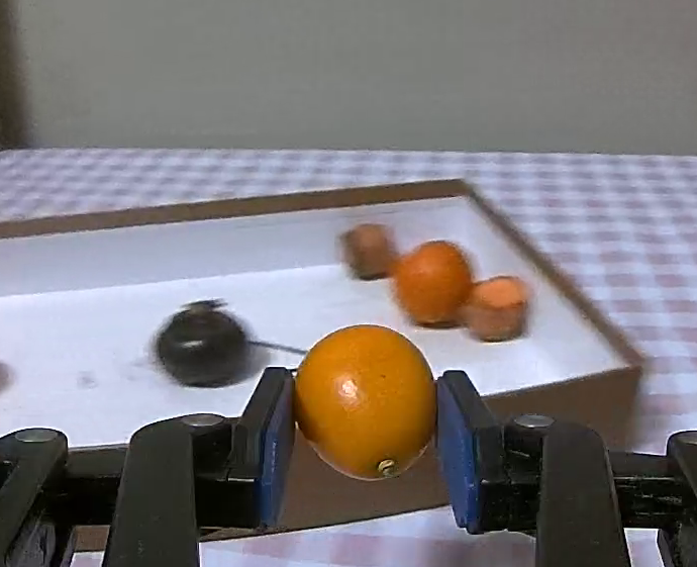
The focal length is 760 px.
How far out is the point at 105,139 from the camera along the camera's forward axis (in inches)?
28.79

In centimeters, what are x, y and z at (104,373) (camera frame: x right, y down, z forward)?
(-11.4, 4.4, 34.2)

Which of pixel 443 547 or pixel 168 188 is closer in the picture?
pixel 443 547

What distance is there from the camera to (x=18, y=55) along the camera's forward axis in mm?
706

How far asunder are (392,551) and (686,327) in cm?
20.5

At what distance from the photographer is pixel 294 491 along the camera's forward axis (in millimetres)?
246

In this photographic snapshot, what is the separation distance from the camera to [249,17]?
25.71 inches

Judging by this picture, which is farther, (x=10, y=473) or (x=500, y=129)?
(x=500, y=129)

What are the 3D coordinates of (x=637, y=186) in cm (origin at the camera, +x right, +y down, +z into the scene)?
(21.9, -7.1, 54.1)

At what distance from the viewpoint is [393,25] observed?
63.4 cm

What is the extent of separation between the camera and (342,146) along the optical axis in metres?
0.691

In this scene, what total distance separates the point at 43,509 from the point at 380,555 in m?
0.177

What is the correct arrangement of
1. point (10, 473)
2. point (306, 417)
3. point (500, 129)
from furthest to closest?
point (500, 129)
point (306, 417)
point (10, 473)

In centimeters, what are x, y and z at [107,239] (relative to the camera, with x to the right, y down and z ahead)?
(-13.4, -2.3, 40.7)

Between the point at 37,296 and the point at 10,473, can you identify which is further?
the point at 37,296

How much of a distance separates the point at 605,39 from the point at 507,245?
13.06 inches

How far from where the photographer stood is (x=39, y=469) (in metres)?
0.090

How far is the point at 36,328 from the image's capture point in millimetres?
378

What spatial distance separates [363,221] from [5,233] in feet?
0.674

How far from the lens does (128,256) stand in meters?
0.414

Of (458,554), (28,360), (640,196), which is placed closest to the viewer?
(458,554)

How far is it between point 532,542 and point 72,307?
27.5 cm

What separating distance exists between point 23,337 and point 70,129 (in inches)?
16.68
